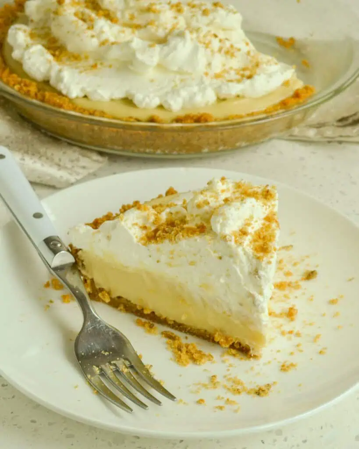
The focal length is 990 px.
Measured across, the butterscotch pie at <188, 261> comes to 0.076 metres.
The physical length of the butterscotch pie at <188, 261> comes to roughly 0.109 metres.
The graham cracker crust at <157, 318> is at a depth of 0.540 metres.
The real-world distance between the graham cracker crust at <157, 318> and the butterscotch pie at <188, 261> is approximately 0.040 metres.
